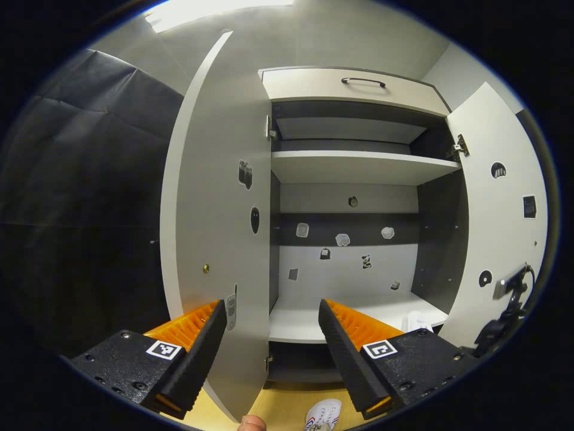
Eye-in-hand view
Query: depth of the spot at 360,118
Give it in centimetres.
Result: Roughly 50.0 centimetres.
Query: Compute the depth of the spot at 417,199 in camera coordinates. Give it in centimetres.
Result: Approximately 57.0 centimetres.
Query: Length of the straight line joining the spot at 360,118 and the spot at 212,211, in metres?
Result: Around 0.567 metres.
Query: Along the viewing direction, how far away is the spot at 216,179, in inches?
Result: About 6.7 inches from the camera.
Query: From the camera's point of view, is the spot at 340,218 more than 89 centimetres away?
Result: no
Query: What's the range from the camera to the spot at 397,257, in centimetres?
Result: I'd estimate 57.5 centimetres.
